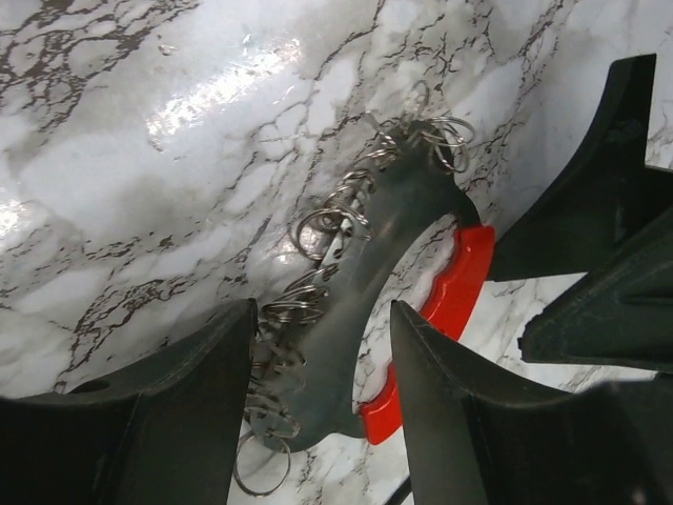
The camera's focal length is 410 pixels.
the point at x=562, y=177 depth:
0.197 metres
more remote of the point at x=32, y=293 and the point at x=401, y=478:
the point at x=401, y=478
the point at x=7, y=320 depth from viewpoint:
0.117 metres
